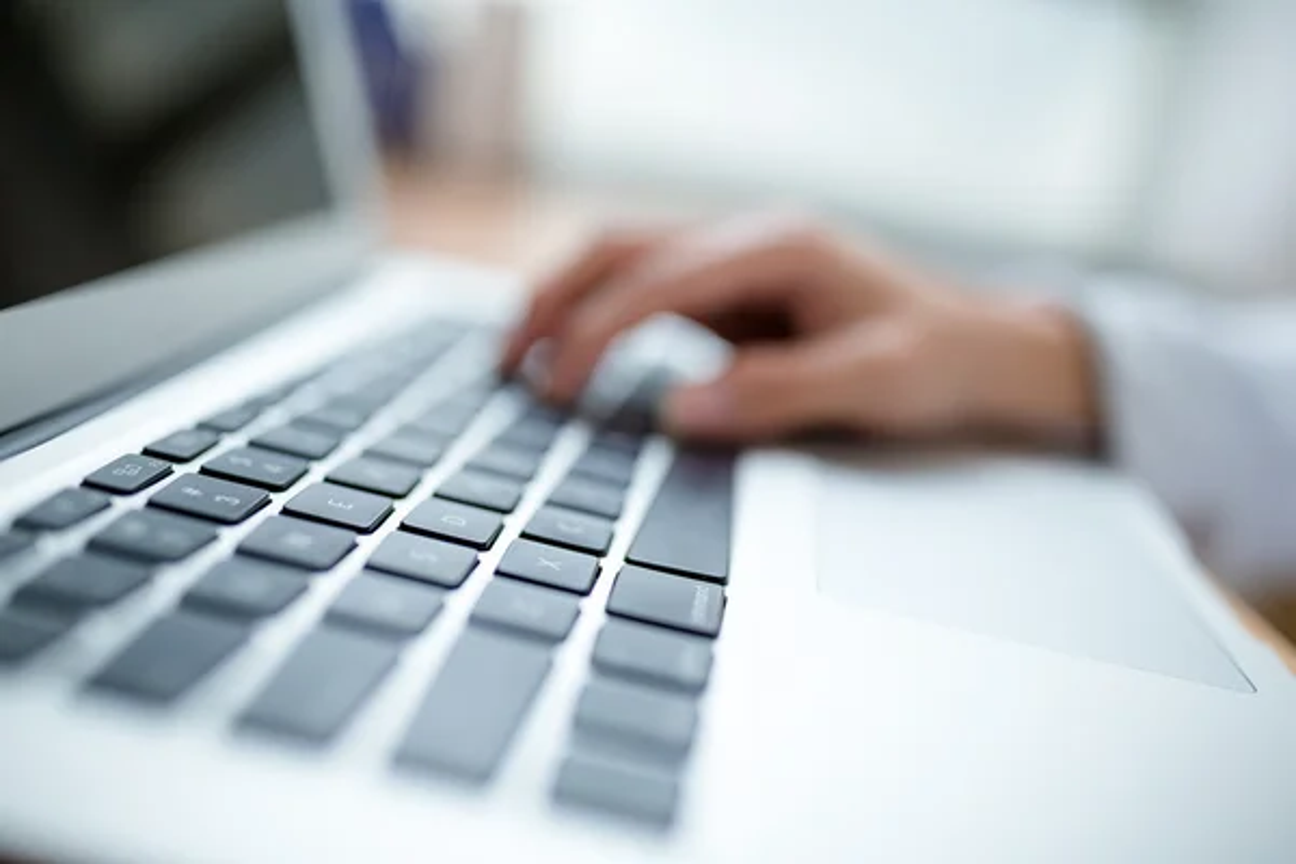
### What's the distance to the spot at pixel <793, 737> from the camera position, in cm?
Around 18.9 centimeters.

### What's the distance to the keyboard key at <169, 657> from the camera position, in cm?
Around 17.5 centimeters.

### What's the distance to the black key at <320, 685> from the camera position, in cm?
Around 17.6 centimeters.

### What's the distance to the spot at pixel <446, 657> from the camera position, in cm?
Around 18.6 centimeters.

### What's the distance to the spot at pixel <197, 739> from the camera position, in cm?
Around 16.7 centimeters.

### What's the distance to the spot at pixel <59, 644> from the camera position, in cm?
Around 17.5 centimeters.

